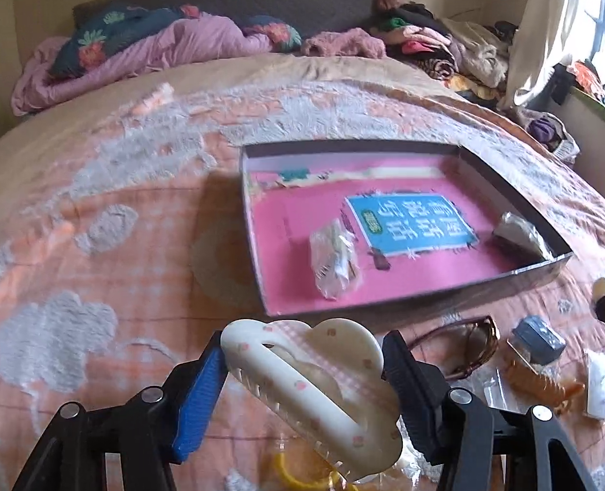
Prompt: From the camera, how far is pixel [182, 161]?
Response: It's about 355 millimetres away.

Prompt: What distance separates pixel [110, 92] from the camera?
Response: About 872 millimetres from the camera.

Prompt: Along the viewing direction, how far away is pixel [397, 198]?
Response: The depth is 303 millimetres.

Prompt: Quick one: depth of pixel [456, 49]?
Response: Somewhere near 1276 millimetres.

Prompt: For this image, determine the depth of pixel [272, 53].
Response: Looks like 1238 millimetres.

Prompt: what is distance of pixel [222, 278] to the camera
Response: Depth: 222 millimetres.

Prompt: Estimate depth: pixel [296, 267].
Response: Its depth is about 231 millimetres.

